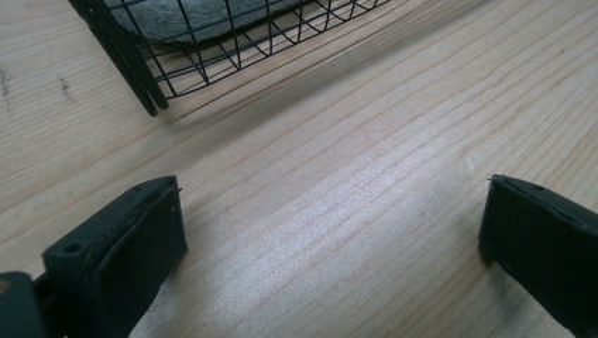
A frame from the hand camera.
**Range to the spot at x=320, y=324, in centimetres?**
It's about 8.8 centimetres away.

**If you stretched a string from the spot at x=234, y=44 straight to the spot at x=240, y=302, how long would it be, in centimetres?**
Approximately 10.5 centimetres.

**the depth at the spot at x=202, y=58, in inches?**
5.2 inches or so.

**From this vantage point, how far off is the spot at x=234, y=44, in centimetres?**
Roughly 13.4 centimetres from the viewpoint.

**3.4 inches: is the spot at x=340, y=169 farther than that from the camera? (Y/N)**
Y

